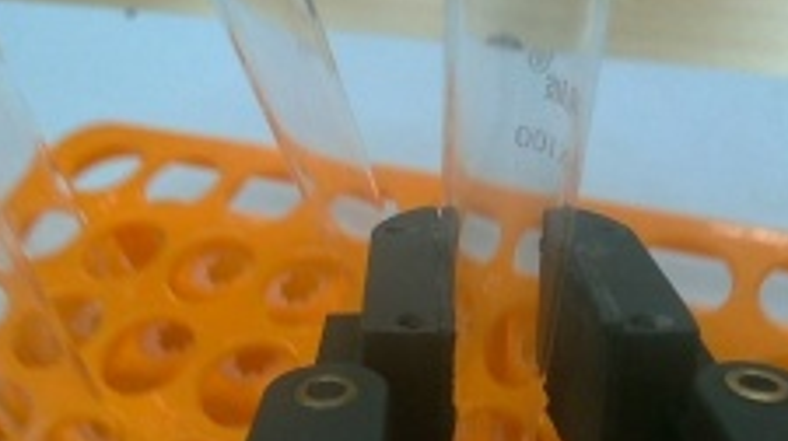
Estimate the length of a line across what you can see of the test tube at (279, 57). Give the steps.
Physical size ≈ 1.4 cm
Edge pixels: (245, 69), (324, 42)
Size in the image = √((324 - 245)² + (69 - 42)²) = 83 px
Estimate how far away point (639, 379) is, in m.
0.08
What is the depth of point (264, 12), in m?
0.12
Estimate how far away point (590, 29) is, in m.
0.07
